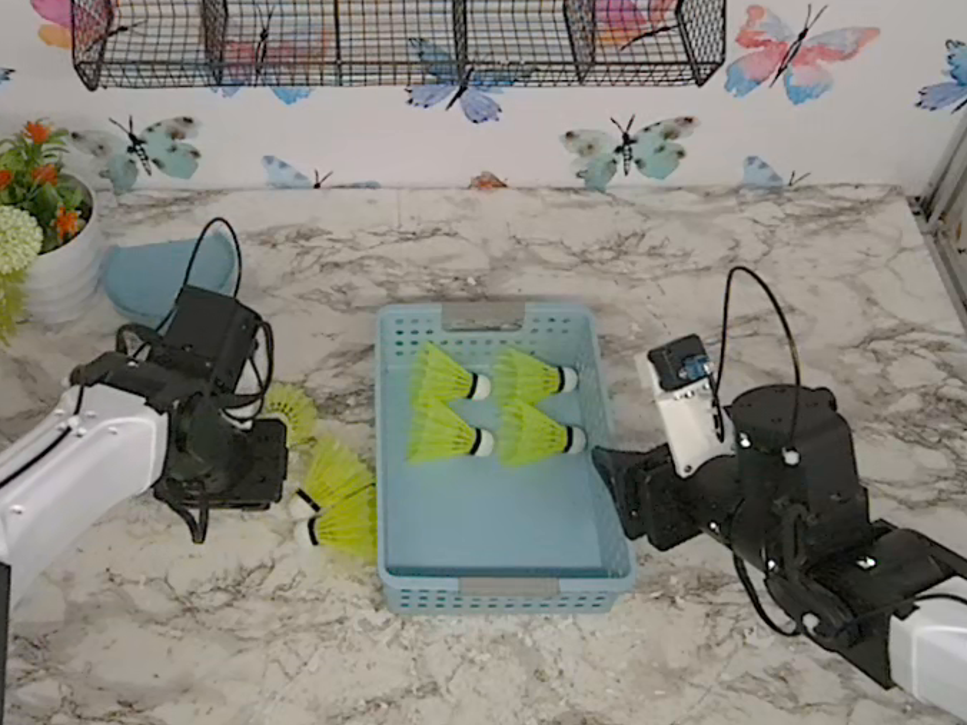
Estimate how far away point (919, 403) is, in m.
1.069
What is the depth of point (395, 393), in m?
1.069
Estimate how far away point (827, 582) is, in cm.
61.4
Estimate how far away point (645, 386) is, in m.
0.758
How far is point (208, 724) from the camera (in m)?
0.871
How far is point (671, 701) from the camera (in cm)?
88.4
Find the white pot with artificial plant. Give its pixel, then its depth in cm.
(30, 218), 102.5 cm
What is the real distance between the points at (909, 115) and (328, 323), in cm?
67.2
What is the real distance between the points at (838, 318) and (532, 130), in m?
0.383
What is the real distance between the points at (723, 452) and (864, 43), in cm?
57.7
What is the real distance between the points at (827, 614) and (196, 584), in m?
0.537
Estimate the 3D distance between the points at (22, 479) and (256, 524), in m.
0.449
